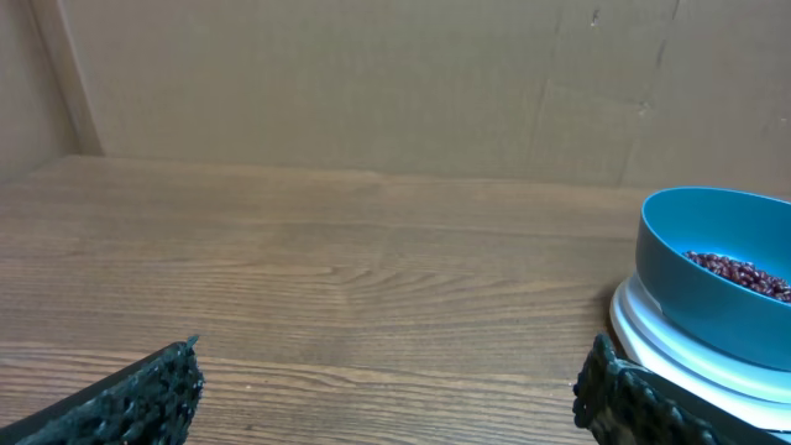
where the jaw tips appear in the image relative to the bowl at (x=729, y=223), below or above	below
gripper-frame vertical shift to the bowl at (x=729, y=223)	down 8.3 cm
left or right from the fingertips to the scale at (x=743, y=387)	right
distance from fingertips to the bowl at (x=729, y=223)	39.5 cm
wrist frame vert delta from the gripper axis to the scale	down 13.8 cm
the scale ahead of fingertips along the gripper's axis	11.6 cm
